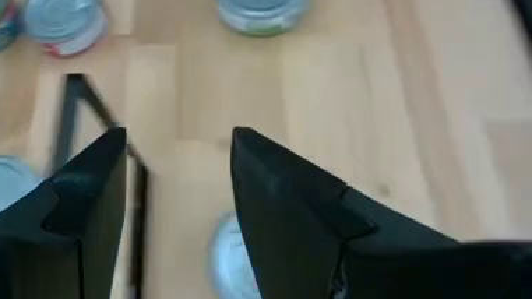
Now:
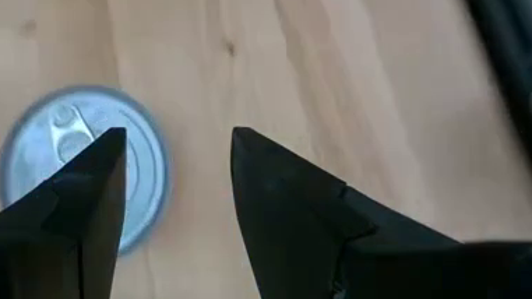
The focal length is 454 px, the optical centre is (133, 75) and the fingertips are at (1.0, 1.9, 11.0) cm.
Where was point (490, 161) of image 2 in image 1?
out of view
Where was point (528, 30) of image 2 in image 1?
out of view
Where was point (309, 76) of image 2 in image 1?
[448, 221]
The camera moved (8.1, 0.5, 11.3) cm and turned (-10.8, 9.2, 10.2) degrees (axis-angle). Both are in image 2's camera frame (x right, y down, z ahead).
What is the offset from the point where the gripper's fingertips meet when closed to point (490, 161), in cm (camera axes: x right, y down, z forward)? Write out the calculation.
In image 1: out of view, so can't triangulate
Depth ≈ 21.5 cm
Right of the camera ≈ 17.2 cm
Down from the camera ≈ 4.1 cm
Offset = (right, down, depth) - fingertips = (17.2, 4.1, 21.5) - (1.0, 1.9, 11.0) = (16.2, 2.2, 10.5) cm
Between the fingers? no
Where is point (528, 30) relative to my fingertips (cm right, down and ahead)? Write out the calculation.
In image 1: out of view, so can't triangulate
Depth ≈ 22.5 cm
Right of the camera ≈ 19.9 cm
Down from the camera ≈ -2.3 cm
Offset = (right, down, depth) - fingertips = (19.9, -2.3, 22.5) - (1.0, 1.9, 11.0) = (18.9, -4.2, 11.5) cm
Between the fingers? no
